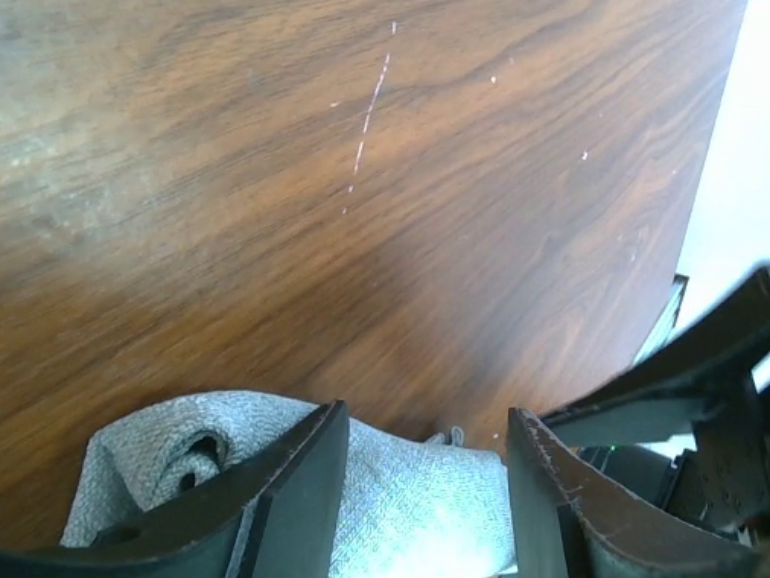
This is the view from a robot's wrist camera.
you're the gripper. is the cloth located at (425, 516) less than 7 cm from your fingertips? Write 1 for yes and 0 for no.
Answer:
1
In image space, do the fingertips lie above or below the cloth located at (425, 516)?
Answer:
above
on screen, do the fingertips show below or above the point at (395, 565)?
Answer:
above
